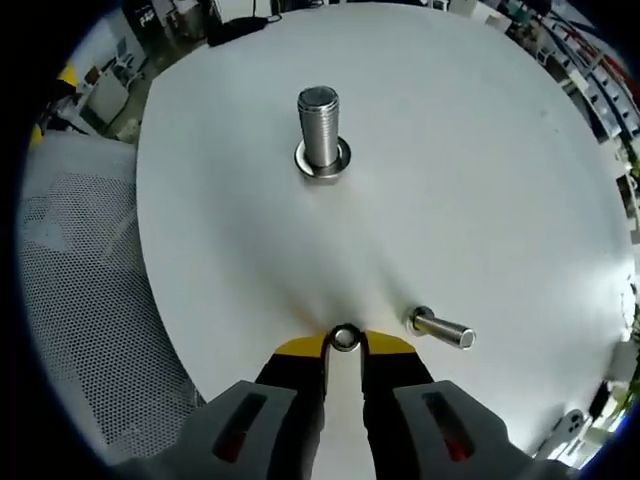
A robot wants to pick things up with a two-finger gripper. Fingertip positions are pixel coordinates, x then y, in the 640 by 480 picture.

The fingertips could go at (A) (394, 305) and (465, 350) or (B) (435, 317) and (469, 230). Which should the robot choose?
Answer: A

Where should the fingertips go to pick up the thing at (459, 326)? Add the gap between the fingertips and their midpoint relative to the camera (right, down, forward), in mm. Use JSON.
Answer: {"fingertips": [[418, 374], [454, 281]], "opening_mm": 54, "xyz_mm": [55, 47, 96]}

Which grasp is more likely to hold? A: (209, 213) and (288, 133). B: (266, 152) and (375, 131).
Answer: B

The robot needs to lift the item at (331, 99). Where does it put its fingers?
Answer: [[284, 140], [357, 134]]

